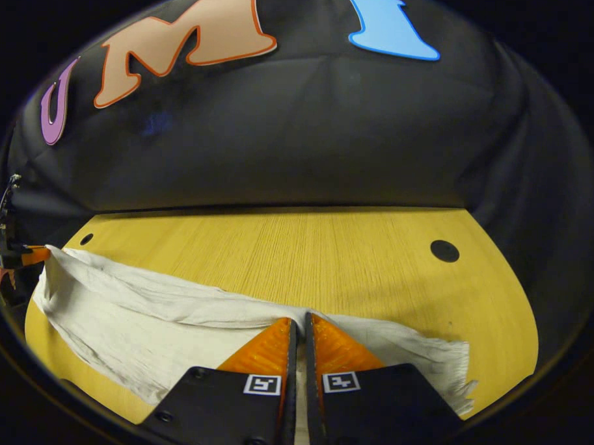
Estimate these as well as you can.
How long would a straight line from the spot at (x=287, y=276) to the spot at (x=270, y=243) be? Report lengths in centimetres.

approx. 8.0 cm

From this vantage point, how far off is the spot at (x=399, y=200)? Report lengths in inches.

approx. 14.4 in

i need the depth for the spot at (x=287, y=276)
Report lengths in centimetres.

approx. 26.8 cm

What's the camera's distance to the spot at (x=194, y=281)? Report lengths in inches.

approx. 10.2 in

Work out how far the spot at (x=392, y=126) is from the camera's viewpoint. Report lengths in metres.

approx. 0.266 m

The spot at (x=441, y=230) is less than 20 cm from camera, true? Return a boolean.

false

